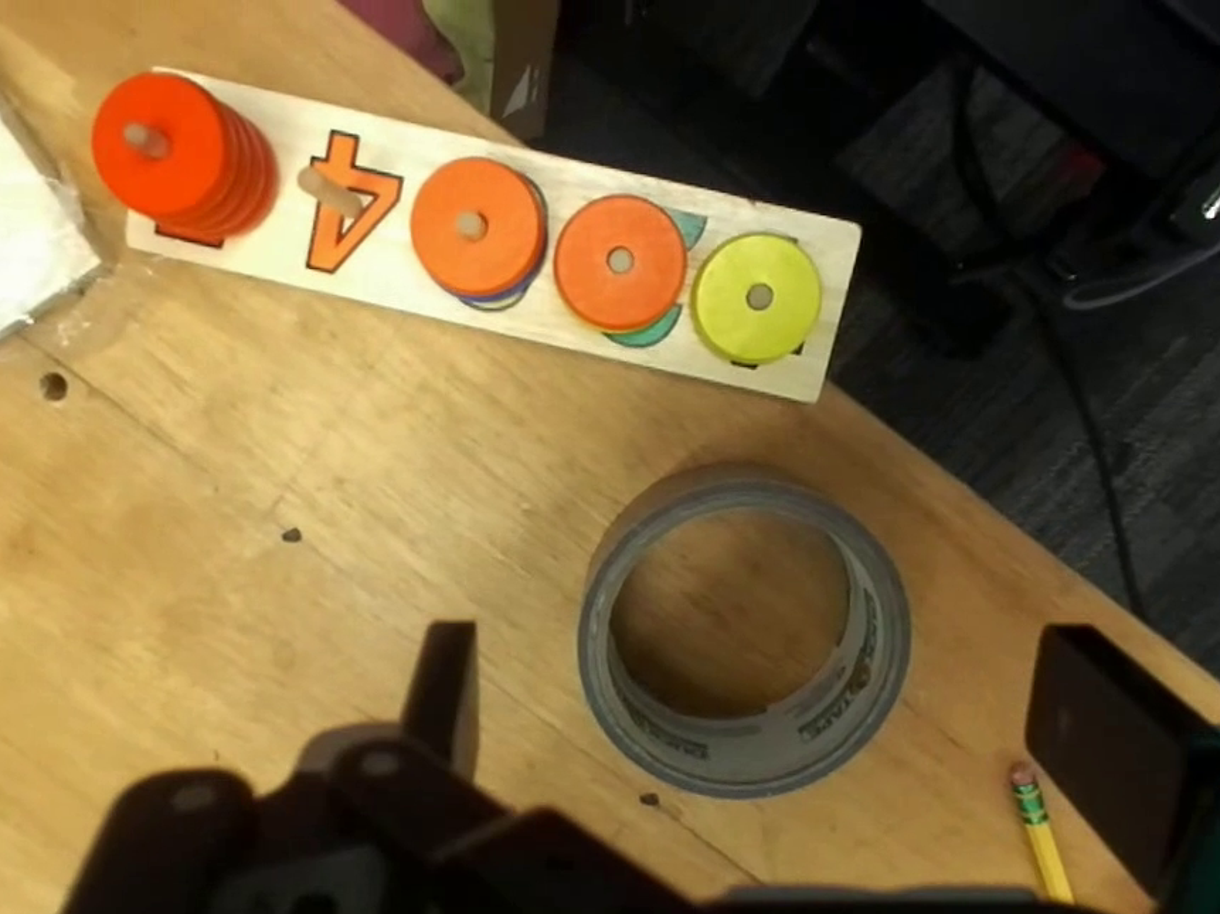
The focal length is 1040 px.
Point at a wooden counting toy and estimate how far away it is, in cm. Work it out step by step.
Location: (644, 271)
Endpoints: (93, 147), (840, 315)
Size in the image = √((840 - 93)² + (315 - 147)²) = 766 px
Actual size ≈ 20.9 cm
Depth = focal length · actual size / size in the image = 1040 · 20.9 / 766 = 28.4 cm
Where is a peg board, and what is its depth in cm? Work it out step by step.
Location: (404, 150)
Endpoints: (472, 326), (512, 147)
Size in the image = √((512 - 472)² + (326 - 147)²) = 183 px
Actual size ≈ 5.3 cm
Depth = focal length · actual size / size in the image = 1040 · 5.3 / 183 = 30.1 cm
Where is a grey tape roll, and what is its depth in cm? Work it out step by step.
Location: (750, 755)
Endpoints: (592, 562), (889, 711)
Size in the image = √((889 - 592)² + (711 - 562)²) = 332 px
Actual size ≈ 9.1 cm
Depth = focal length · actual size / size in the image = 1040 · 9.1 / 332 = 28.5 cm
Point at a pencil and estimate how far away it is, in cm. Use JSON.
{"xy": [1046, 852], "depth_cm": 33.4}
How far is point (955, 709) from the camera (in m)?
0.335
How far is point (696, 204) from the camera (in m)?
0.303
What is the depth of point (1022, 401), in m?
1.179
